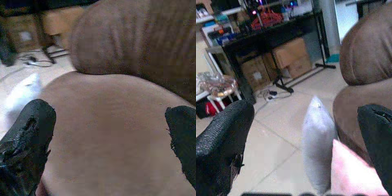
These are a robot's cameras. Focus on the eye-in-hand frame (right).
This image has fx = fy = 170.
> How far away from the viewer does pixel <361, 118> sit, in m? Roughly is fine.
0.10 meters.
> How far away from the viewer does pixel <384, 185> sit, in m? Roughly is fine.
0.08 meters.
> How far away from the viewer does pixel <355, 157> sit, in m? Roughly is fine.
0.54 meters.
> How far away from the viewer does pixel <386, 96> sit, in m? Roughly is fine.
0.63 meters.
> How far away from the viewer does pixel <345, 125> sit, in m? Roughly is fine.
0.62 meters.
> How far away from the viewer does pixel <228, 93> sit, in m? Roughly is fine.
1.66 meters.
> Pixel <321, 109> is how far from the camera, in m? Roughly is fine.
0.73 meters.
